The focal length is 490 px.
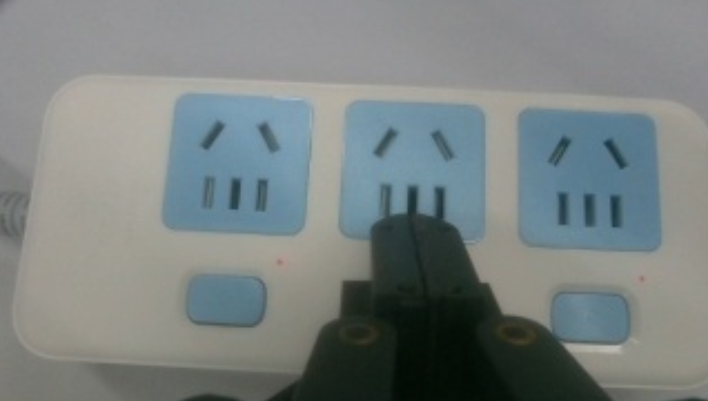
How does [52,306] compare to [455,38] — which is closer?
[52,306]

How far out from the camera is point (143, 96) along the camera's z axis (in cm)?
12.3

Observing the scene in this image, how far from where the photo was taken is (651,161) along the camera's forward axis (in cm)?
11.6

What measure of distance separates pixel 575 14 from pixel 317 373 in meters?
0.149

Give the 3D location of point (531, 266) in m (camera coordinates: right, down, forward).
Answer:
(0.041, 0.015, 0.111)

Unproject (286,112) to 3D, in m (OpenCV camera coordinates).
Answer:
(-0.017, -0.021, 0.120)

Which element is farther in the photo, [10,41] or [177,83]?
[10,41]

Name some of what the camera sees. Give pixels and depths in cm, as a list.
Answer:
- power strip (119,266): 11.4 cm

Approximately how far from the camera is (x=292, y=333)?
0.109 m

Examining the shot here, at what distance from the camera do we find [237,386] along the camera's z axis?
0.128m

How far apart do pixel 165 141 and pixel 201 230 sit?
0.024m

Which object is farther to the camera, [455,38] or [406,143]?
[455,38]

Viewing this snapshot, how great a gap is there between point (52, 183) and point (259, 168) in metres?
0.050

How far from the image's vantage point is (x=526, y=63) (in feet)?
0.508

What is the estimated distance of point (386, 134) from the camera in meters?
0.118

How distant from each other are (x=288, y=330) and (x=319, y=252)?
0.019 meters

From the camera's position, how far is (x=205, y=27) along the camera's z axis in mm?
160

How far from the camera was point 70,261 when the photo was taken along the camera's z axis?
0.114 metres
